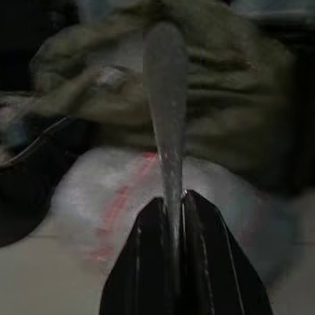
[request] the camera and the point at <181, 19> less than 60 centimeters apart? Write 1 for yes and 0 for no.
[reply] 0
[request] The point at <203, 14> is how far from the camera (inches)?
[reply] 35.6 inches
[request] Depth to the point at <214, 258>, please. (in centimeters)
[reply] 7.6 centimeters
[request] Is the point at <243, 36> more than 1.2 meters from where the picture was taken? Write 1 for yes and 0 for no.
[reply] 0
